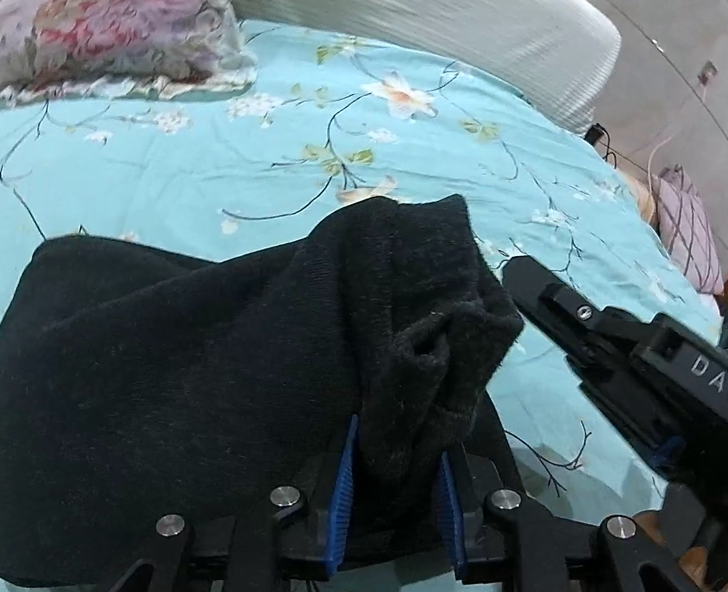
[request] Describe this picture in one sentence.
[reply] A gripper with blue-lined jaws is pinching a piece of black fabric on a bed covered with a light blue floral sheet, with part of another black device at the right.
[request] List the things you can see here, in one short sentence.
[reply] There is a black cloth, a blue floral bedsheet, a floral pillow, a gripper with blue-lined jaws, part of another black device, and a pinkish bundle by the bed.
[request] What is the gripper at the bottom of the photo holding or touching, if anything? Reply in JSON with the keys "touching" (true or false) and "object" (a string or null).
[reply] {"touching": true, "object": "black fabric"}
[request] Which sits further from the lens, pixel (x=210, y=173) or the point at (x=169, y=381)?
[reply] Pixel (x=210, y=173)
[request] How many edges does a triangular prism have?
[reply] Nine edges
